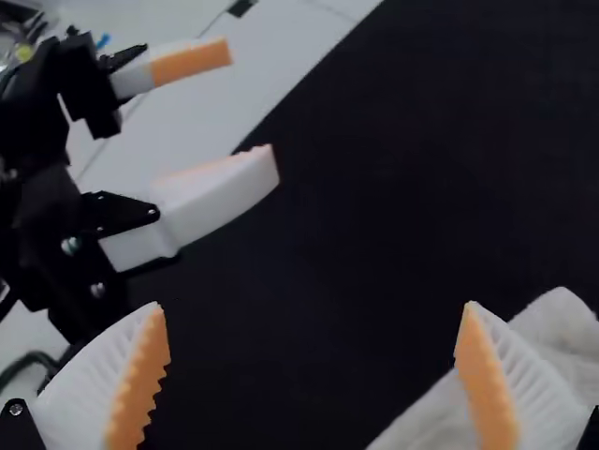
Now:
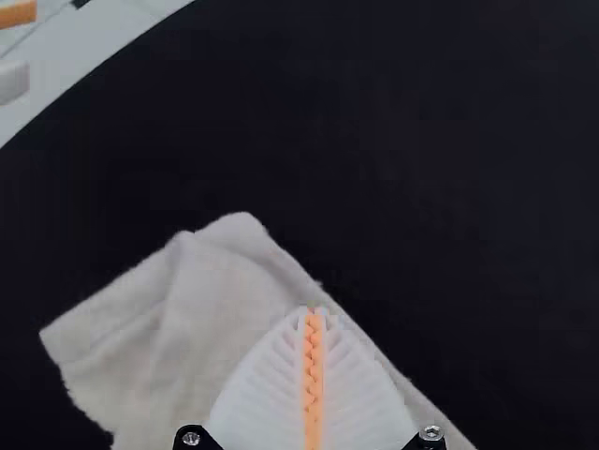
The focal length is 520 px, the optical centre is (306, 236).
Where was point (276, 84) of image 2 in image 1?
[536, 97]
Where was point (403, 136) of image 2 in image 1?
out of view
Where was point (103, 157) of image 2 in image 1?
[351, 197]
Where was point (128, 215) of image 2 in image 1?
[403, 271]
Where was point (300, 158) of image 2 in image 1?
[587, 190]
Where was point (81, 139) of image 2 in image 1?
[315, 174]
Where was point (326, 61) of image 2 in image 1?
[578, 65]
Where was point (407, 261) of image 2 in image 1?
out of view
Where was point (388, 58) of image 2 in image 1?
out of view
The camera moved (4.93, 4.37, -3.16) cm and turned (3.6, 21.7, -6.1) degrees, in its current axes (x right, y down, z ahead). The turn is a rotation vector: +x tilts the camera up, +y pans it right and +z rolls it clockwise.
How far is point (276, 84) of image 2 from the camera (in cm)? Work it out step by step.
Match in image 1: (536, 97)
Lens distortion: too large to triangulate
Depth by eye ≈ 30.8 cm
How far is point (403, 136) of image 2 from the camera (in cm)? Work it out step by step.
Match in image 1: out of view, so can't triangulate
Depth by eye ≈ 27.2 cm
